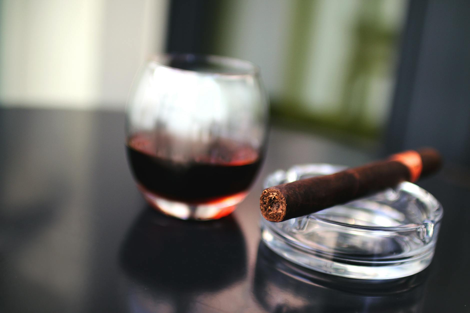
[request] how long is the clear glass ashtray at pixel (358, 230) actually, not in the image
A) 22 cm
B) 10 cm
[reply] B
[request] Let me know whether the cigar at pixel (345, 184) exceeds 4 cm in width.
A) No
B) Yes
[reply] A
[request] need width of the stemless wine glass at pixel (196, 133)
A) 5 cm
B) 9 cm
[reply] B
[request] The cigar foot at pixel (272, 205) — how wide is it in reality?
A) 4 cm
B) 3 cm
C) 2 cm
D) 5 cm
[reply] C
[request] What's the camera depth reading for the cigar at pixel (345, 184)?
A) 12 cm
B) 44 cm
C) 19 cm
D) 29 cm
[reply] B
